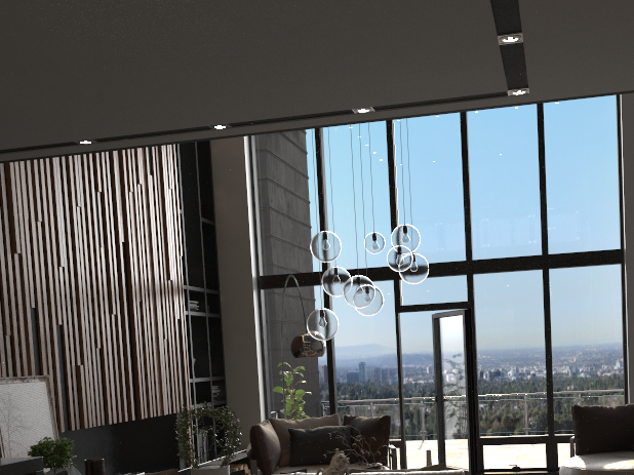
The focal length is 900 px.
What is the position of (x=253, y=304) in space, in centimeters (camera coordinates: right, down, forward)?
(-76, 79, 1088)

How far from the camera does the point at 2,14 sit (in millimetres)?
3239

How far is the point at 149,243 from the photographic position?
8.90 m

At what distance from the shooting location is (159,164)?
9.37 m

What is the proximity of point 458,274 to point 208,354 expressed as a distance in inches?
119

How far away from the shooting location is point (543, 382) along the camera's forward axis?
10140 millimetres

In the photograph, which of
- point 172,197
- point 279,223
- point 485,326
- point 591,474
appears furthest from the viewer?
point 279,223

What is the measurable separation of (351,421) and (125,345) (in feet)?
8.01

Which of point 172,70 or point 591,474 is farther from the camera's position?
point 591,474

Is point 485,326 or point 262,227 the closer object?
point 485,326

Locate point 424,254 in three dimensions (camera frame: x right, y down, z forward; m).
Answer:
(1.26, 0.20, 10.68)

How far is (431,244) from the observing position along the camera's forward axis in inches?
420

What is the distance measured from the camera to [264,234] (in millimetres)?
11232

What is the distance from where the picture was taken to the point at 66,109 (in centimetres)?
433

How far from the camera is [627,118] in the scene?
32.8 ft

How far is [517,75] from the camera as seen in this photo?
4132 millimetres

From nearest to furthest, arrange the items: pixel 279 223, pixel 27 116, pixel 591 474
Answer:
pixel 27 116, pixel 591 474, pixel 279 223

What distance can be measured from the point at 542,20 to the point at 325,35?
0.79 meters

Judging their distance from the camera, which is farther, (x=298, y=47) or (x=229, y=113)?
(x=229, y=113)

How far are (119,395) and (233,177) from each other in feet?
12.7

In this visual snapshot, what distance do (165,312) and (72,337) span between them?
1.84 m

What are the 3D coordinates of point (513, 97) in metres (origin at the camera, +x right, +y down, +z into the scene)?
(0.93, -0.65, 4.45)

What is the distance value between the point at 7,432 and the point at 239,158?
5560 millimetres
